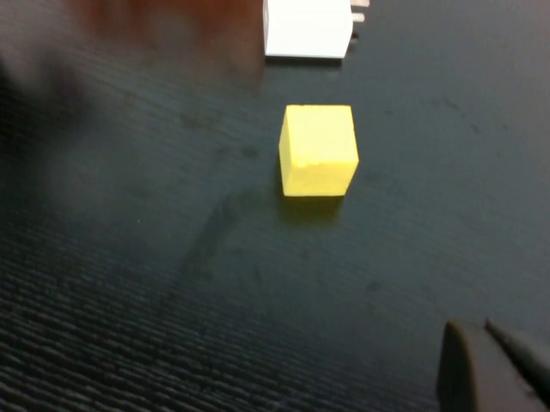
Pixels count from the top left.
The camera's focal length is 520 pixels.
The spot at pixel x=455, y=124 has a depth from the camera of 34cm.
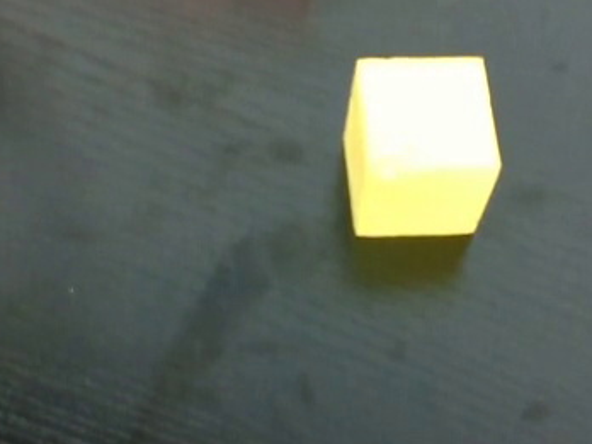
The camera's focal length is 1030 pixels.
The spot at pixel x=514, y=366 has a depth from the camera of 28cm.
